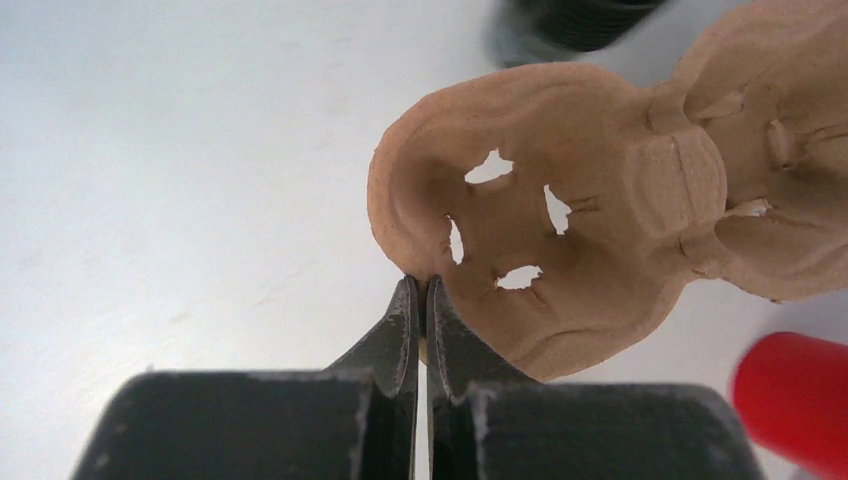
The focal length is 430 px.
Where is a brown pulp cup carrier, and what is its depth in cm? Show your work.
Pixel: (610, 260)
Edge pixels: (596, 66), (665, 318)
Span in pixels = sqrt((665 - 596)^2 + (318 - 66)^2) = 261 px
Real span ≈ 9.1 cm
Distance from the camera = focal length * real span / span in pixels = 430 * 9.1 / 261 = 15.0 cm
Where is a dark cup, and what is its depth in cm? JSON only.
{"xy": [570, 18], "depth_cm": 23.5}
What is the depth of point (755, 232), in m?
0.169
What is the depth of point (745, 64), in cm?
16.0
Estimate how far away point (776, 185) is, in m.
0.180
